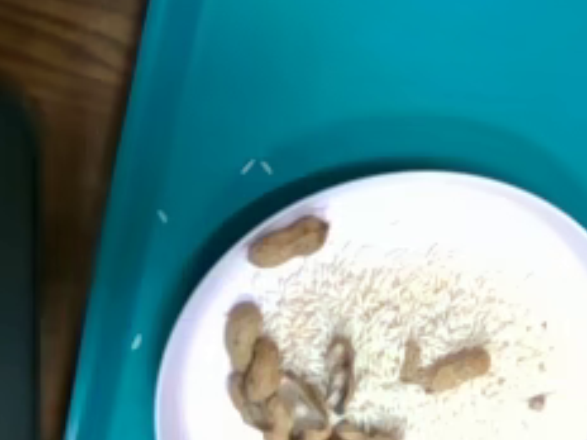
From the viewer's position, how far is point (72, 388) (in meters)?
0.312

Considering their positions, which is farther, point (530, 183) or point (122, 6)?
point (530, 183)

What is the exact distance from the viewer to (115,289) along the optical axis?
0.976ft

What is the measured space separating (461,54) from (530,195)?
0.182ft

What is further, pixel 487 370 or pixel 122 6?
pixel 487 370

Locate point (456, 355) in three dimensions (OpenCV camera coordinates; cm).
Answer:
(6.2, 5.2, 30.9)

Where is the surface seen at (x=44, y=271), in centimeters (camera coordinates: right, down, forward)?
(-8.8, 1.9, 29.9)

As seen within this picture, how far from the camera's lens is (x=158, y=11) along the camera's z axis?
0.266 m

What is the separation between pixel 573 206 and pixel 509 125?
4.2 centimetres

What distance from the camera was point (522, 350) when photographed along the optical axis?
1.038 ft

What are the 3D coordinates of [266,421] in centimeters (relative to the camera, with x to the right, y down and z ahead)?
(-1.0, 7.7, 31.2)

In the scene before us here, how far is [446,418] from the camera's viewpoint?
31.7 centimetres

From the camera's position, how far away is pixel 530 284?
0.311m

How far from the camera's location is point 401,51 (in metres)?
0.285

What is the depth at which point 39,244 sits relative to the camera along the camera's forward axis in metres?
0.292

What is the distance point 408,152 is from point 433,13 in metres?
0.049

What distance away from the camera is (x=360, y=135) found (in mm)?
292

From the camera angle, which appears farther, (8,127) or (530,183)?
(530,183)

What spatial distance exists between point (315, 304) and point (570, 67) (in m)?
0.126

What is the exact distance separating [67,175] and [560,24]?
180 millimetres

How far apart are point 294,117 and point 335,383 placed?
0.331 feet
